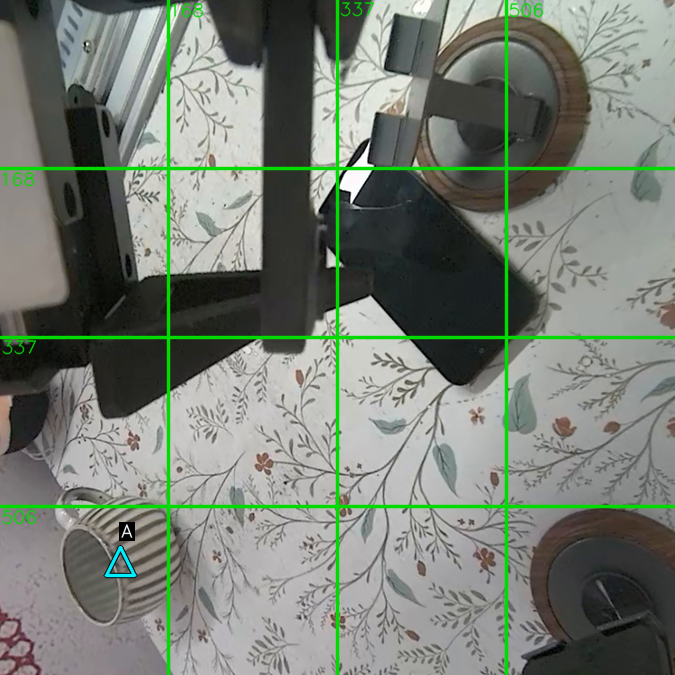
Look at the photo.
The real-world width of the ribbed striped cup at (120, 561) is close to 11.4 centimeters.
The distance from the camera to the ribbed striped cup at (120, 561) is 50.2 centimeters.
